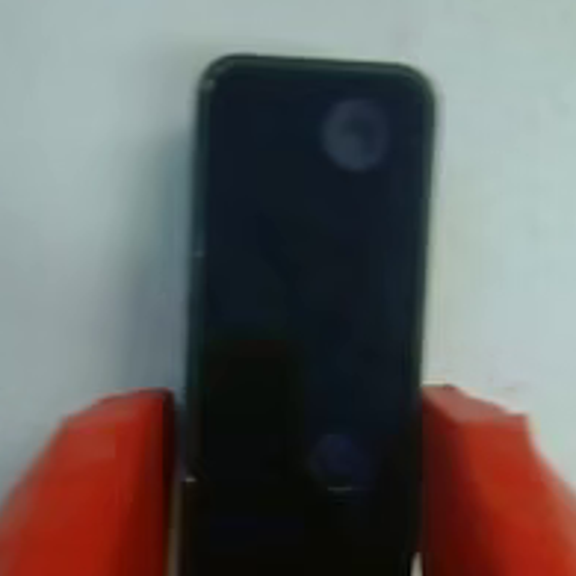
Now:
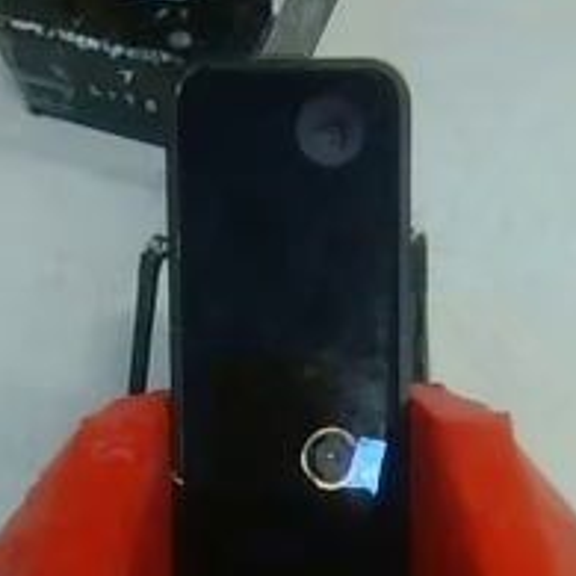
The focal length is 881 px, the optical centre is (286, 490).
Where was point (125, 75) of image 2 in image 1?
out of view
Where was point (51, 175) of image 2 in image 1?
out of view
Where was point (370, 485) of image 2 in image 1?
moved
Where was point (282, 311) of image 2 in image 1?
moved
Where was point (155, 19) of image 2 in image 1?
out of view
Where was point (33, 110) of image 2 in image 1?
out of view
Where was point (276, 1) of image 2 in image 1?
out of view
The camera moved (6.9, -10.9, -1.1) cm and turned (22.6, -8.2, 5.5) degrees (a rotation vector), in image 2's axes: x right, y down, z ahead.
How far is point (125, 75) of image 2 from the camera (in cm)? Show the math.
Same point in image 1: out of view, so can't triangulate
Depth ≈ 16.4 cm
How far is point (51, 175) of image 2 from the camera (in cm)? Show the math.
Same point in image 1: out of view, so can't triangulate
Depth ≈ 18.0 cm
